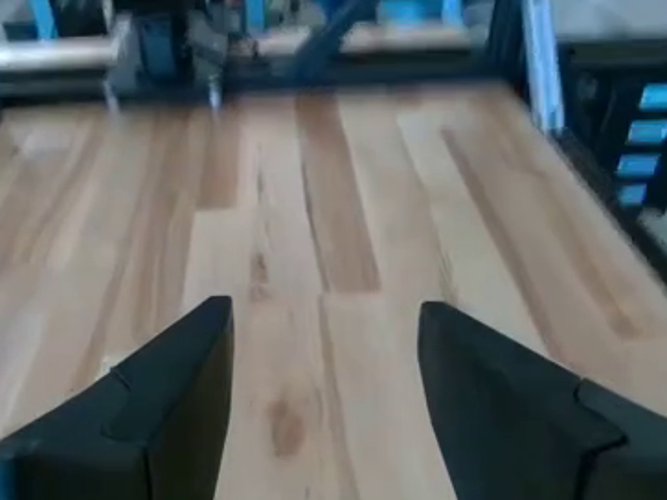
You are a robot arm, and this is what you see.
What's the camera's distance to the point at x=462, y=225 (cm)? roughly 45.3 cm
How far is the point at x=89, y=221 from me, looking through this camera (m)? roughly 0.453 m
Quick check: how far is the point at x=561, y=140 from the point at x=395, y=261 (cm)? roughly 23.3 cm
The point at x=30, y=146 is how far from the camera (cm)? roughly 54.2 cm
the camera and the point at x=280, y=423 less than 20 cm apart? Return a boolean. false
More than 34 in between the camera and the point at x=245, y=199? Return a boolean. false
